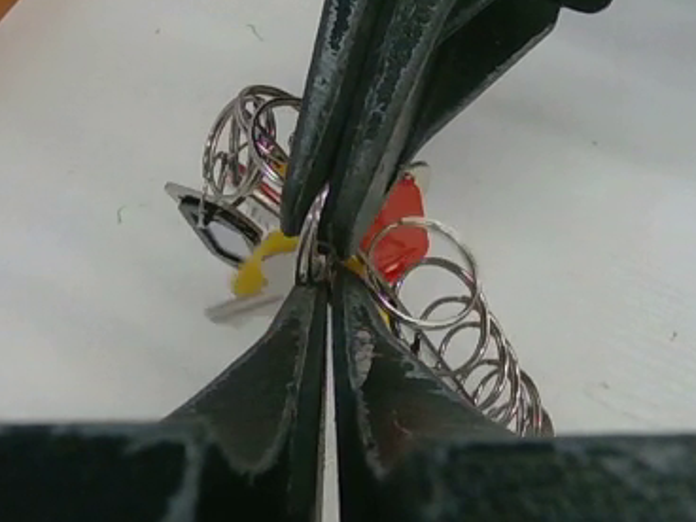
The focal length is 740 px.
Prompt: quick q: the surface at [517, 108] under 20 cm from the cam?
A) Yes B) No
Response: B) No

Prompt: So which is further, the surface at [8, 33] or the surface at [447, 290]?
A) the surface at [447, 290] B) the surface at [8, 33]
Response: B) the surface at [8, 33]

Prompt: Is the surface at [142, 350] further back in the scene than the surface at [197, 42]?
A) Yes B) No
Response: B) No

